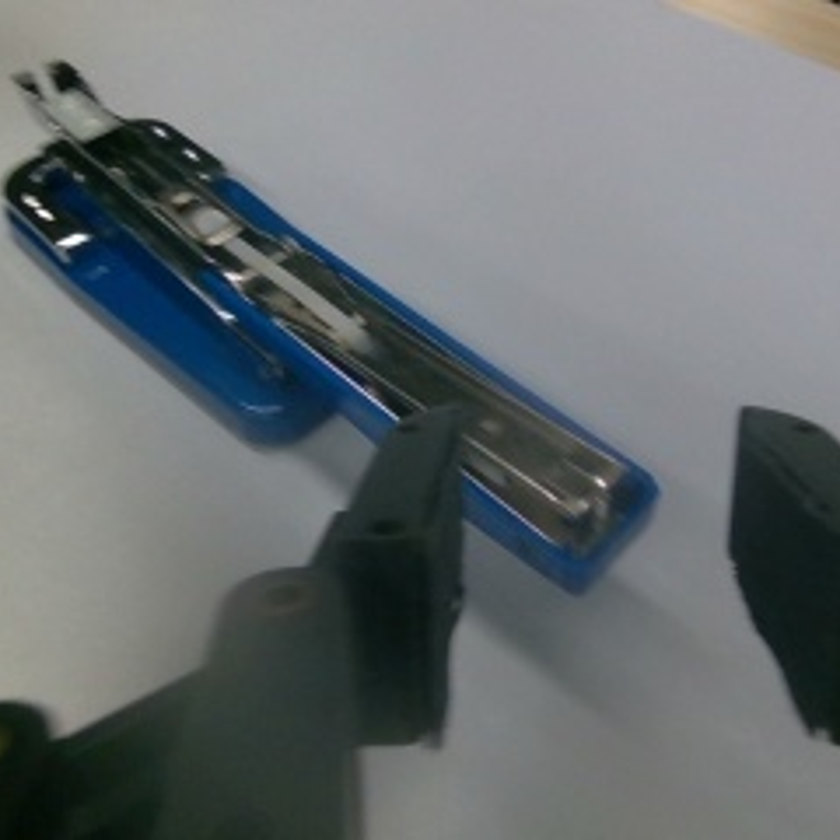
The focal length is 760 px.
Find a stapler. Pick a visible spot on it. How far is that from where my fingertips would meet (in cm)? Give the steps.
Where the fingertips would meet: at (591, 463), depth ≈ 11.2 cm
Stapler: at (320, 351), depth ≈ 15.9 cm
Ahead = object depth − fingertip depth = 15.9 − 11.2 = 4.7 cm
Right of the fingertips ≈ -5.3 cm
Down from the fingertips ≈ -2.1 cm
Distance = √(ahead² + right² + down²) = √(4.7² + (-5.3)² + (-2.1)²) = 7.4 cm
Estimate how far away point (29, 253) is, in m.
0.222
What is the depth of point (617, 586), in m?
0.162
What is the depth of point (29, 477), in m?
0.176
